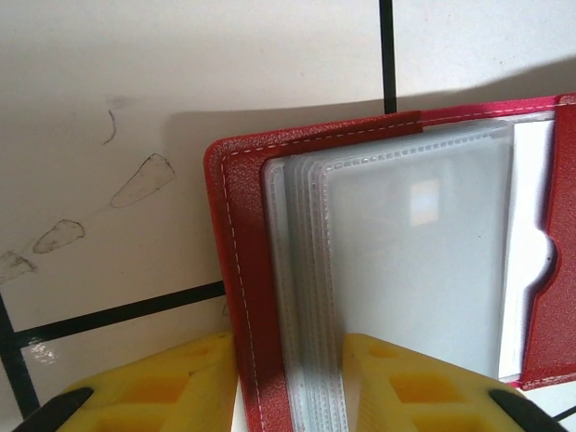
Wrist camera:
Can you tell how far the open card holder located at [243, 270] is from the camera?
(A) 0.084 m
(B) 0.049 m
(A)
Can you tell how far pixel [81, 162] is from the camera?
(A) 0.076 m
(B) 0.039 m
(A)
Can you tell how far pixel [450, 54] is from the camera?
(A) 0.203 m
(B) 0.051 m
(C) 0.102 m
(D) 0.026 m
(C)
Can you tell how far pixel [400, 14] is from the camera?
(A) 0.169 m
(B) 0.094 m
(B)
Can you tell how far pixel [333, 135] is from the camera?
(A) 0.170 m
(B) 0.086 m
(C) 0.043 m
(B)
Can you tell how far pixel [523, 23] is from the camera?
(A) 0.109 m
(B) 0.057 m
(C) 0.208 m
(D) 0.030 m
(A)
